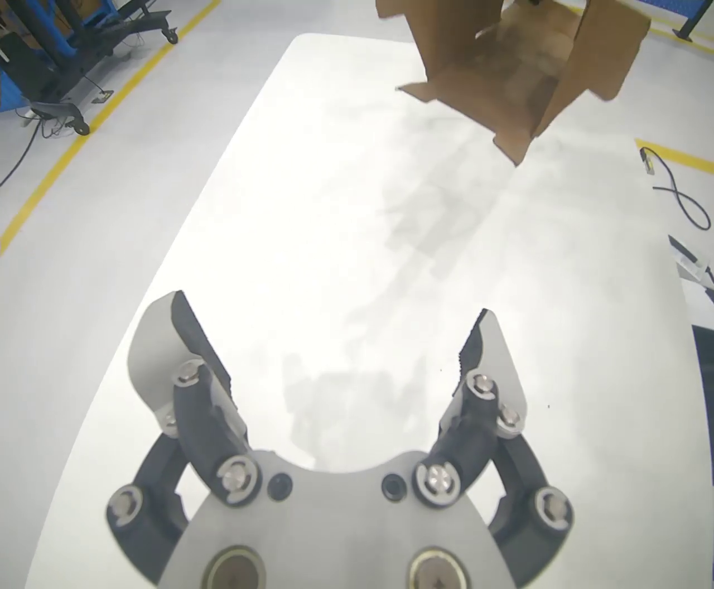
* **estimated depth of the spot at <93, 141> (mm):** 1352
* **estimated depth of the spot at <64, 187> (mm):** 1231
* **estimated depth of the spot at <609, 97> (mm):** 115
